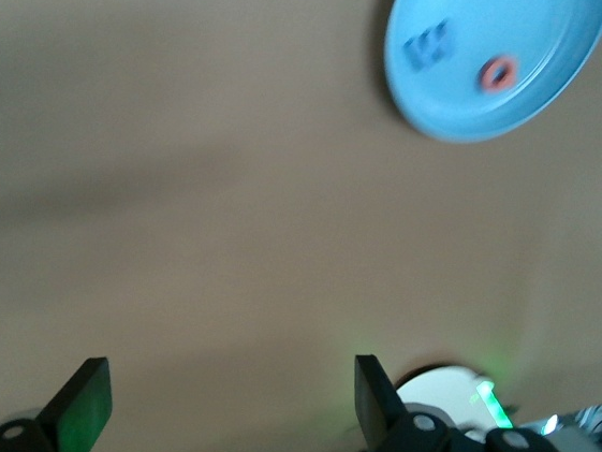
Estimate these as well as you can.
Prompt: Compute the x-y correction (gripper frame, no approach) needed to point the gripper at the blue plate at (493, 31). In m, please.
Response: 0.219 right; 0.194 up

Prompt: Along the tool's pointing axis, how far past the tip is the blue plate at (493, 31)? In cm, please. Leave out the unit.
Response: 22.3

